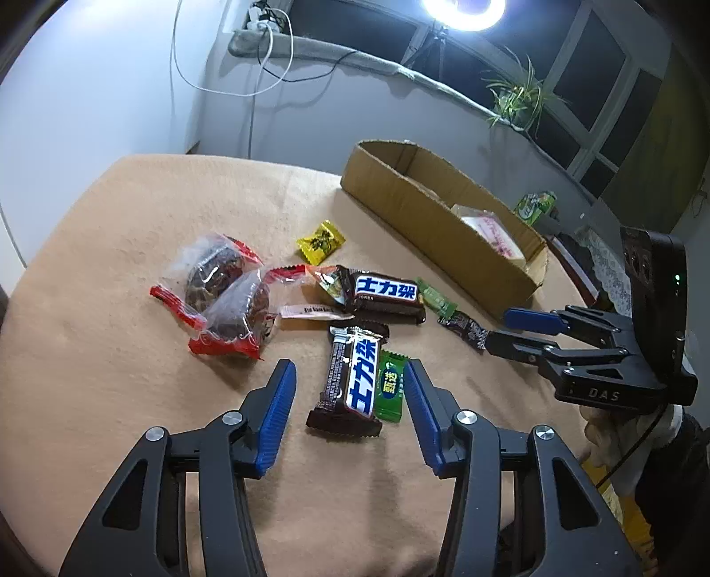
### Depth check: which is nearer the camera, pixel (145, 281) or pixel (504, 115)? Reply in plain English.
Should be pixel (145, 281).

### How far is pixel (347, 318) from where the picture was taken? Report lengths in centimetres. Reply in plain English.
It's roughly 18.6 centimeters from the lens.

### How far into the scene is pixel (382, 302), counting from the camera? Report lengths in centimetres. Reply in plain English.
Somewhere near 19.9 centimeters.

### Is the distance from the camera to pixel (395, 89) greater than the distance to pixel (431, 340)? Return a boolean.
true

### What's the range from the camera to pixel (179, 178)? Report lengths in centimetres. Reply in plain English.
The camera is 24.3 centimeters from pixel (179, 178).

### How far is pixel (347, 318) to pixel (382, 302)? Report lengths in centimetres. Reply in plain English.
Estimated: 3.0 centimeters.

